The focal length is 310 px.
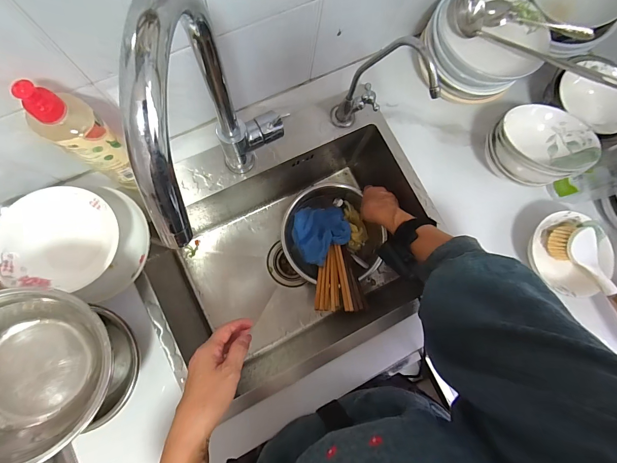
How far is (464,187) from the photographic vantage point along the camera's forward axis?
0.579 metres

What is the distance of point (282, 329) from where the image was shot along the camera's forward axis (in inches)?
27.04

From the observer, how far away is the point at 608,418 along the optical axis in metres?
0.192

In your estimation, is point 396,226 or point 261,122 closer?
point 261,122

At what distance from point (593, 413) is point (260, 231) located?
59.7 centimetres

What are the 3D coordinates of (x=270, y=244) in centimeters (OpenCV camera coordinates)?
(-9.0, 3.1, 71.1)

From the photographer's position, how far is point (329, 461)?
0.283 m

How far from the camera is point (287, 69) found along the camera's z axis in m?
0.505

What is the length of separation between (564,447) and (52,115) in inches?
19.69

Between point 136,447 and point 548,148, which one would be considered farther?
point 548,148

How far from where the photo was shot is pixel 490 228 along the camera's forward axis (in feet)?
1.906

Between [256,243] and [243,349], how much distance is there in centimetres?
36.9

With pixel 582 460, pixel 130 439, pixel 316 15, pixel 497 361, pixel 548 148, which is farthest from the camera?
pixel 548 148

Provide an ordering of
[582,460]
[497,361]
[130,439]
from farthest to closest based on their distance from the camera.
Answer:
[130,439], [497,361], [582,460]

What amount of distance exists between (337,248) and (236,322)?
32.0 centimetres

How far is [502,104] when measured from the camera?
25.81 inches

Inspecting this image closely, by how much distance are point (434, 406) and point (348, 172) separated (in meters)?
0.512

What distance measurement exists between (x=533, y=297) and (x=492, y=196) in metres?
0.335

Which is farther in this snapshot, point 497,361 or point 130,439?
point 130,439

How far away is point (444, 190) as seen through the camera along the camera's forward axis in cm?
59.0

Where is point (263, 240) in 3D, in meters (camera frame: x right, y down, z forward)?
(-0.104, 0.020, 0.708)

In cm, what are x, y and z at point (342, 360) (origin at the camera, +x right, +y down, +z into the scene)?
(5.7, 21.7, 52.0)

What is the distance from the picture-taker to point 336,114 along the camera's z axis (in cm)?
55.1
